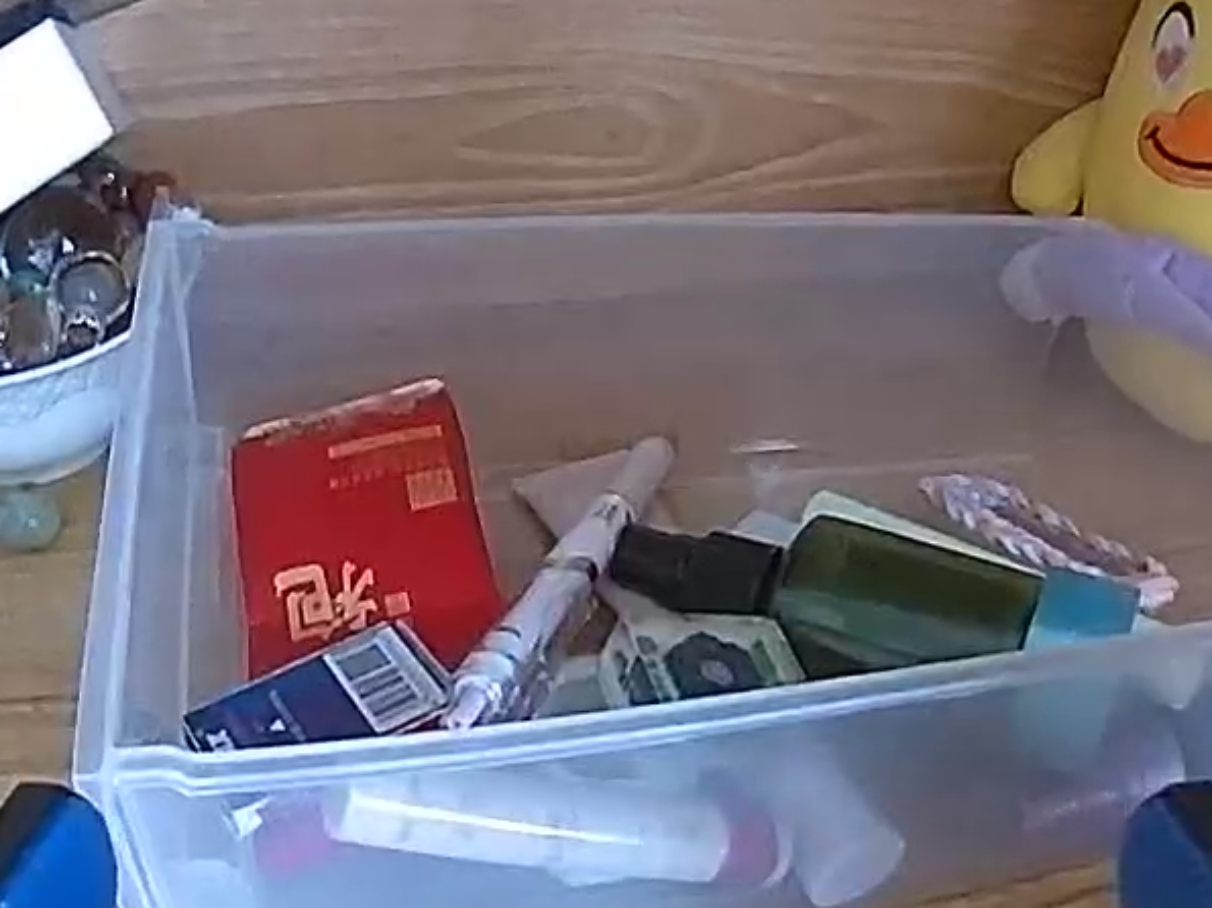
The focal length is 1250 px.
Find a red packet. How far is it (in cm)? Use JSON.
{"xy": [353, 501], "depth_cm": 27.1}
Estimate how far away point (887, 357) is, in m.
0.344
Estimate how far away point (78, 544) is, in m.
0.299
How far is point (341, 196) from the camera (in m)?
0.375
